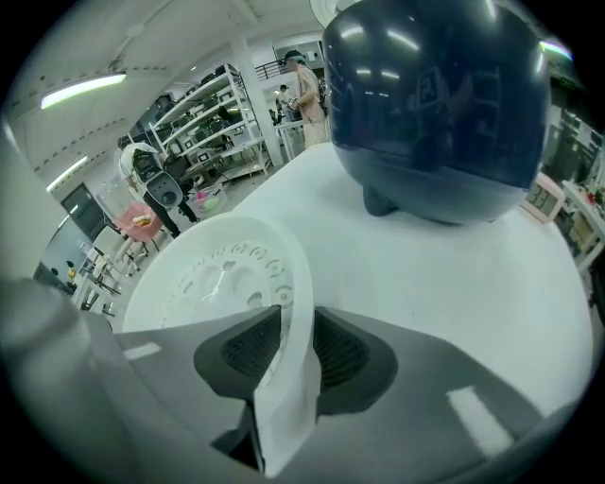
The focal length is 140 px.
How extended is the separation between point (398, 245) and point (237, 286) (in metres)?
0.175

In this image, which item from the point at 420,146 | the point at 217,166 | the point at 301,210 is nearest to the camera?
the point at 420,146

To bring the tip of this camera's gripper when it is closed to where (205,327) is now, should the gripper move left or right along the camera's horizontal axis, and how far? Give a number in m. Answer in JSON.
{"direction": "left", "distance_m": 0.044}

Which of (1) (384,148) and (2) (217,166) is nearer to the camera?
(1) (384,148)

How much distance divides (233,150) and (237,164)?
0.748 metres

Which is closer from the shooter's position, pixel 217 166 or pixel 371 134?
pixel 371 134

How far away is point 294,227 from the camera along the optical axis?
0.188 metres

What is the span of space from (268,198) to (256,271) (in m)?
0.164

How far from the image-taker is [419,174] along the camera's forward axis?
87 millimetres

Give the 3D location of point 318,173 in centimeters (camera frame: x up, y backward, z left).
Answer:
(13.8, -29.0, -4.0)

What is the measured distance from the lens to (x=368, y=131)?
0.318ft

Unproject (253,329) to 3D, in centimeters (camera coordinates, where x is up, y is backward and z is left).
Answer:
(-5.3, -7.1, 2.6)

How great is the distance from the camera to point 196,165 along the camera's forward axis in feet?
7.755

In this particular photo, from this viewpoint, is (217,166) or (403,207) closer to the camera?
(403,207)

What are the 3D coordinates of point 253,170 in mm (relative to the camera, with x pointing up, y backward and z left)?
(1246, -2439, 846)

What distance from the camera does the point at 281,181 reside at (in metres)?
0.300

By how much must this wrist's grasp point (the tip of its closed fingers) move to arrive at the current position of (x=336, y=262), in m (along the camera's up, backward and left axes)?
(0.028, -0.031, -0.043)

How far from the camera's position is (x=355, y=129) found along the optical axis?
0.345ft

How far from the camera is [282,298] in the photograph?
120mm

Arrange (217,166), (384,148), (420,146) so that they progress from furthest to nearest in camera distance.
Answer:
(217,166) > (384,148) > (420,146)

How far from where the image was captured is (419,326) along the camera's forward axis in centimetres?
7.9

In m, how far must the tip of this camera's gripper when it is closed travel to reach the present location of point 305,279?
0.025

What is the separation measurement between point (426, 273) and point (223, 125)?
3016mm

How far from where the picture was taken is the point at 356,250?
0.460 ft

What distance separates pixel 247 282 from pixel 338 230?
0.118 meters

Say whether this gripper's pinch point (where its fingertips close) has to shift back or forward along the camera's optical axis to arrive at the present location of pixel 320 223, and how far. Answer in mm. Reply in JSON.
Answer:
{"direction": "forward", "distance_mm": 74}

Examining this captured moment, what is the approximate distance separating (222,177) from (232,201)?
85.8 centimetres
